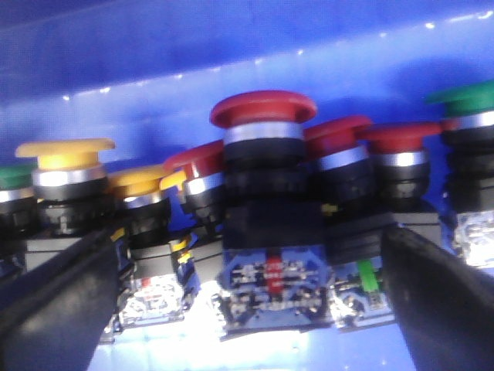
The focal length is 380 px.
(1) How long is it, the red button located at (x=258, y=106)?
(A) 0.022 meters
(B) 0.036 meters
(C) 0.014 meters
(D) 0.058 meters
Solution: (B)
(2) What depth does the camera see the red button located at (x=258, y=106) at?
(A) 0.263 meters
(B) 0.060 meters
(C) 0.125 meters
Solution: (C)
